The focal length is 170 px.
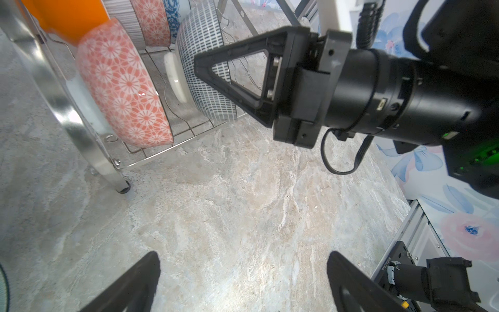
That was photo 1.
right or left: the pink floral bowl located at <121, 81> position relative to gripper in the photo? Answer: left
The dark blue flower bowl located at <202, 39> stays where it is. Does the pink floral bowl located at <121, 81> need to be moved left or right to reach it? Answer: right
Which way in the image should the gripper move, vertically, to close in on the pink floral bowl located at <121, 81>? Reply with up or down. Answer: up
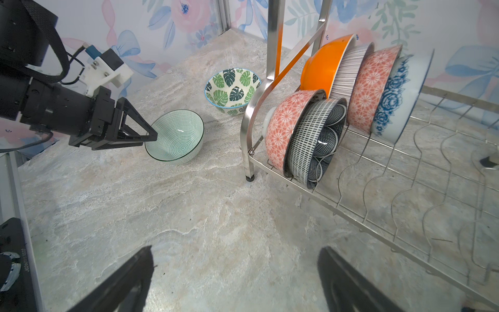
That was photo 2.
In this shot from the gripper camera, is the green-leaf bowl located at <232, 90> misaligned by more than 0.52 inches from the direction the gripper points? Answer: yes
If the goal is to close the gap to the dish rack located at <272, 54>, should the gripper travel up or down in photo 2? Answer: up
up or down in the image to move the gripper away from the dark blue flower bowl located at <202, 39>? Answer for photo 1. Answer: down
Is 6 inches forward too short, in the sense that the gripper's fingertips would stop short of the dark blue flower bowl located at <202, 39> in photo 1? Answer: no
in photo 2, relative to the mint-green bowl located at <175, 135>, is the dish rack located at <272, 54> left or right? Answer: right
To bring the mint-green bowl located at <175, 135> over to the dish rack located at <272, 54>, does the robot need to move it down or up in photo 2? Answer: up
